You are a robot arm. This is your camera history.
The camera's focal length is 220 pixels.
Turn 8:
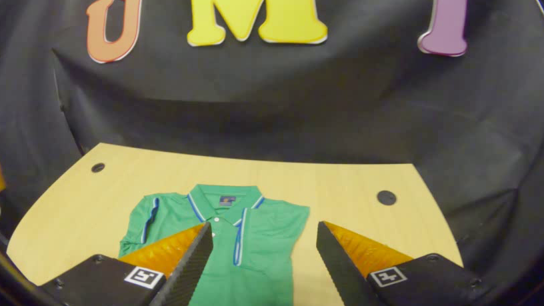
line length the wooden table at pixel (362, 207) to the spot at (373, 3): 499 millimetres
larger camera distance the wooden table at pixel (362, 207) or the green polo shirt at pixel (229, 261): the wooden table
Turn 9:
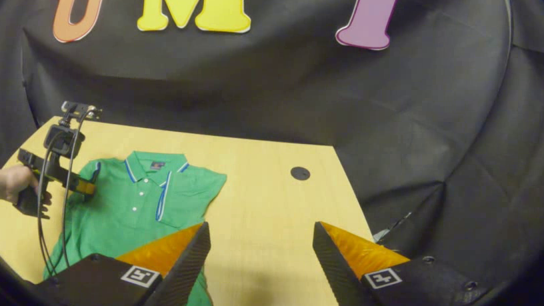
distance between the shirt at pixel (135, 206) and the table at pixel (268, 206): 290 millimetres
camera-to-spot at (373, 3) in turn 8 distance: 294 millimetres
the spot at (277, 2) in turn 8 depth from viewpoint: 345 millimetres
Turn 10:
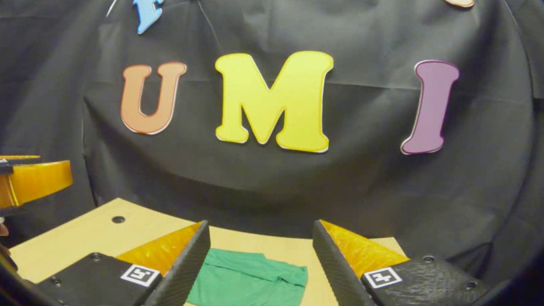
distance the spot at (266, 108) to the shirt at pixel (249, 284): 537 millimetres
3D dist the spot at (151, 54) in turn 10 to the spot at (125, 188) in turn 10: 678 millimetres
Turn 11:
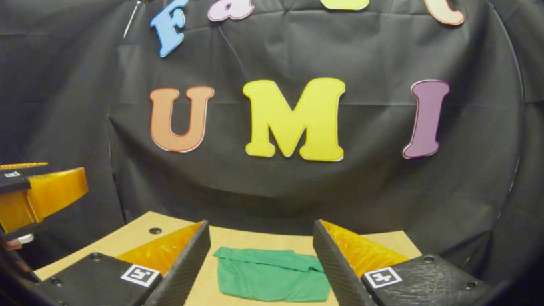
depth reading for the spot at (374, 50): 596 millimetres
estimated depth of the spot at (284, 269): 557 millimetres
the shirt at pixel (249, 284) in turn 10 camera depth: 432 millimetres
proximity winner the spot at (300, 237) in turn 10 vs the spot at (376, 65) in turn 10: the spot at (376, 65) in turn 10
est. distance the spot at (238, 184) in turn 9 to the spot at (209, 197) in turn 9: 83 millimetres
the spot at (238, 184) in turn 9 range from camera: 496 millimetres
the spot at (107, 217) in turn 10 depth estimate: 571 millimetres
